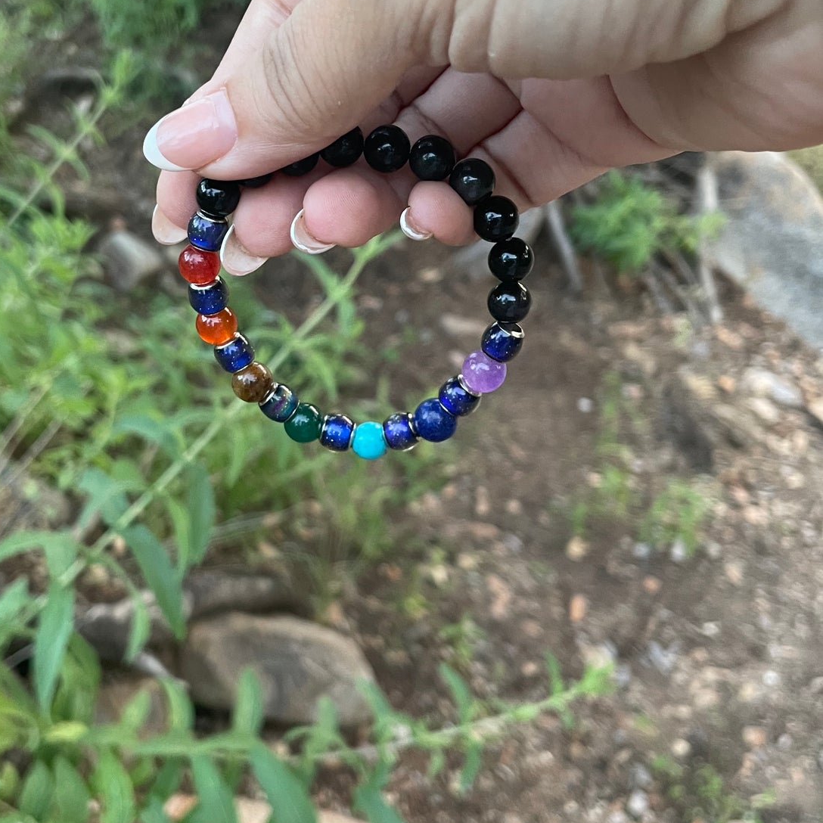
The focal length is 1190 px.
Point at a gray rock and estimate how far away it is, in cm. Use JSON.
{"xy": [277, 666], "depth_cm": 92.2}
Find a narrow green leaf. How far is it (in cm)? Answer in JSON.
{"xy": [291, 815], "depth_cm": 56.1}
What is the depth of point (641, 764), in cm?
97.6
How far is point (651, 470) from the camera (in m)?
1.20
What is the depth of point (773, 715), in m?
1.02
